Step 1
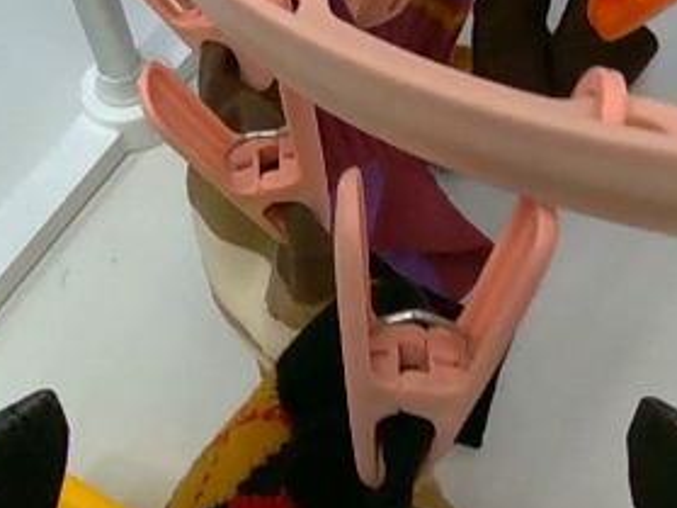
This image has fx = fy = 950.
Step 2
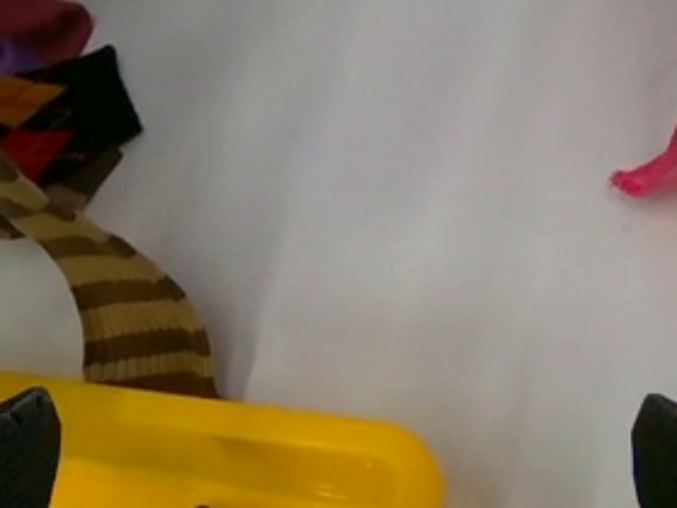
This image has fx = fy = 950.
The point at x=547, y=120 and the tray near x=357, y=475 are 17 cm apart.
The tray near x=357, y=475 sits 29 cm from the camera.
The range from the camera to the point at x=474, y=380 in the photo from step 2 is 34 cm.
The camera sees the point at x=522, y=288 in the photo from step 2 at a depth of 35 cm.
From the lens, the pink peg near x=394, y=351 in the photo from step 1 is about 15 cm away.
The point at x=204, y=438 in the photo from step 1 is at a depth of 46 cm.
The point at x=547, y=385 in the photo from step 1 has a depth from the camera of 46 cm.
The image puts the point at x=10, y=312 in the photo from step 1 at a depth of 52 cm.
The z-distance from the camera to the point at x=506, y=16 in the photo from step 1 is 45 cm.
